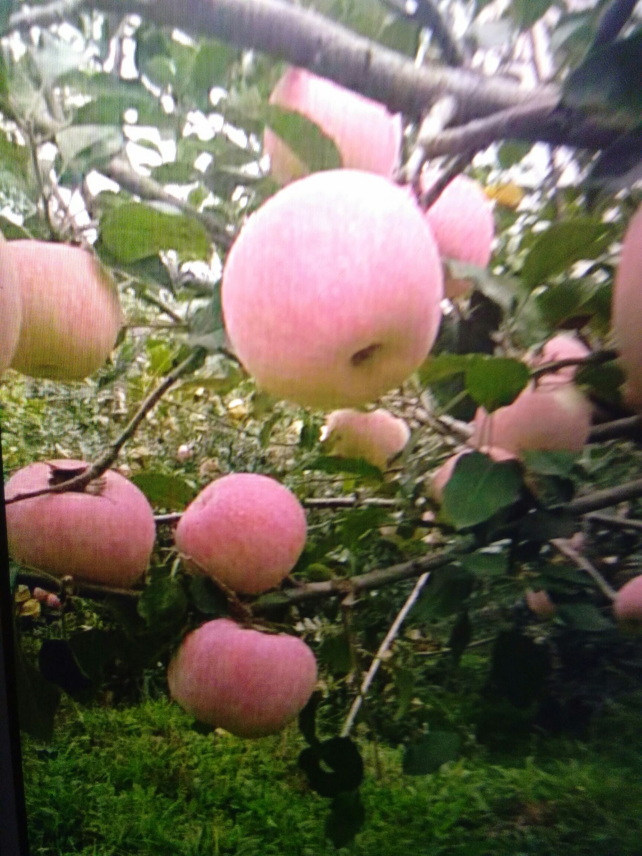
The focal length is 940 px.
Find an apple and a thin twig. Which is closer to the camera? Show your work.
Apple: at (333, 289), depth ≈ 35.9 cm
Thin twig: at (120, 440), depth ≈ 43.1 cm
Comparison: 35.9 < 43.1
Closer to the camera: apple
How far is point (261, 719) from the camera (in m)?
0.420
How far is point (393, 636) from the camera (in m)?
0.407
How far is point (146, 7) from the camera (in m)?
0.390
